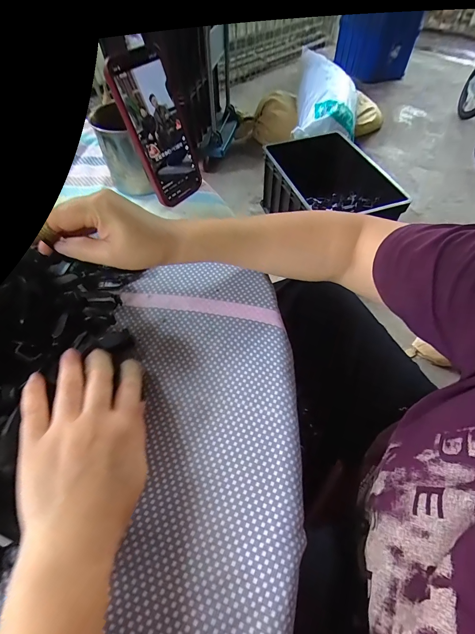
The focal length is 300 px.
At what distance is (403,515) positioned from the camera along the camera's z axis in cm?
22.7

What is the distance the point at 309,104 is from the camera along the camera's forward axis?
201.7cm

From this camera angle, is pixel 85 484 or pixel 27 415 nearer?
pixel 85 484

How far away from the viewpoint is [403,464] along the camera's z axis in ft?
0.798

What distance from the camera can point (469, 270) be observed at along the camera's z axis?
0.214m

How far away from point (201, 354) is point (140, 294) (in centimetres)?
10.4

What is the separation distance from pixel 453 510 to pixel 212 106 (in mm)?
2200

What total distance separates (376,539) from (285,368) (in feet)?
0.494

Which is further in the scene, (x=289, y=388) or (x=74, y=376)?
(x=289, y=388)

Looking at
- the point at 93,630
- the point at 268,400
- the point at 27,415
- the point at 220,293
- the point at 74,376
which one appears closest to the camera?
the point at 93,630

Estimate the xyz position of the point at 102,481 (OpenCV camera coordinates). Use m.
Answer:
(-0.085, 0.104, 0.189)

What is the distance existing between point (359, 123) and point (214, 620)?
256.4 cm

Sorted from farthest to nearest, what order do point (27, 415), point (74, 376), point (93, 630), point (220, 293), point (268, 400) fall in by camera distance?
1. point (220, 293)
2. point (268, 400)
3. point (74, 376)
4. point (27, 415)
5. point (93, 630)

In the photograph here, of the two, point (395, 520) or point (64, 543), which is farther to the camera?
point (395, 520)

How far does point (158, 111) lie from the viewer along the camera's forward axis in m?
0.364

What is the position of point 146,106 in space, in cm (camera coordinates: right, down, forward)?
(-10.7, -24.7, 35.2)

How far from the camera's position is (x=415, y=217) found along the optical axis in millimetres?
1609

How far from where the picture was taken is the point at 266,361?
288 millimetres

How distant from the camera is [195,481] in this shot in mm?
232

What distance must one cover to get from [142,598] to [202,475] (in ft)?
0.260

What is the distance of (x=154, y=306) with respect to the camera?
1.061ft

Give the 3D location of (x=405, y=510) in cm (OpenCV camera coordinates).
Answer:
(12.8, 14.7, 22.8)

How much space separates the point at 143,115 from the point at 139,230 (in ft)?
0.632
